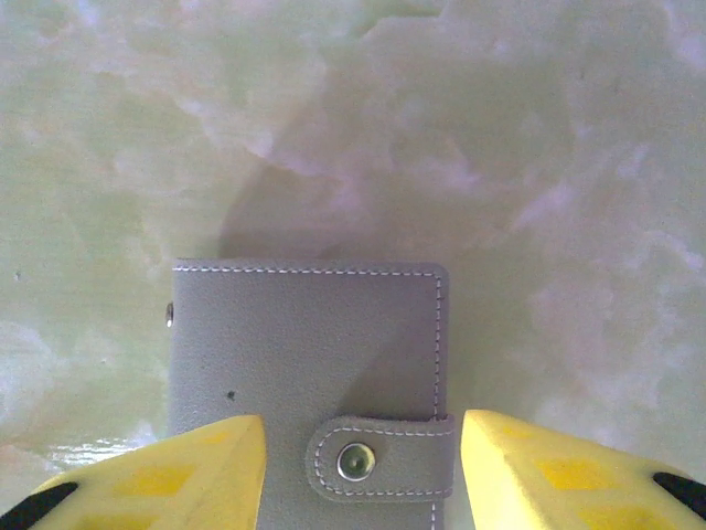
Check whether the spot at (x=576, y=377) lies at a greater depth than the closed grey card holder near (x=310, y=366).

Yes

